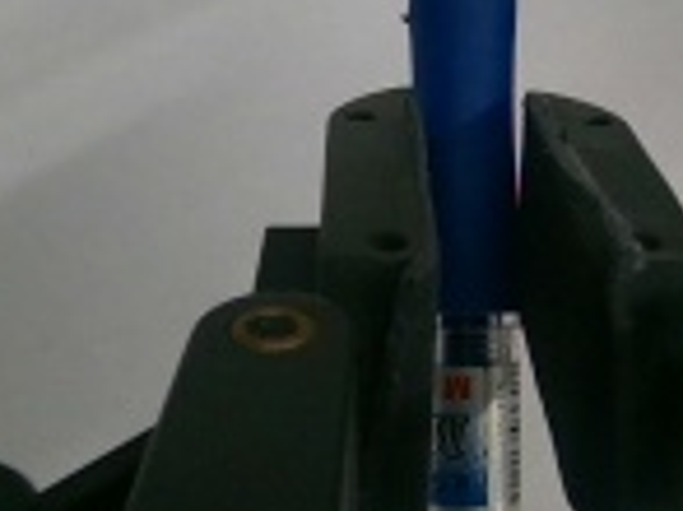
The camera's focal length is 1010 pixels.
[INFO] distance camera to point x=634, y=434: 0.08 meters
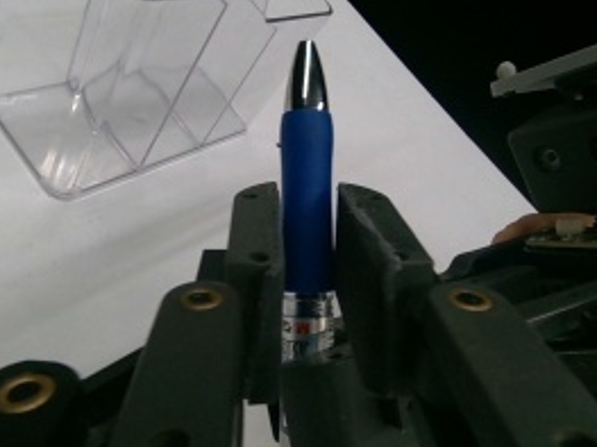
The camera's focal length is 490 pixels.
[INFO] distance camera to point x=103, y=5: 0.14 meters
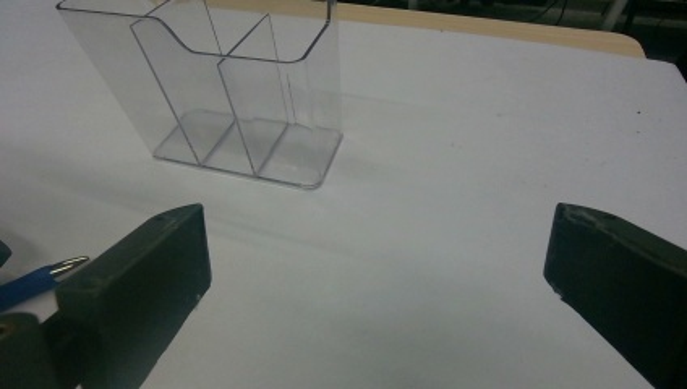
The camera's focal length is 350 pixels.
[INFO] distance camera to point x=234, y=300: 0.18 meters
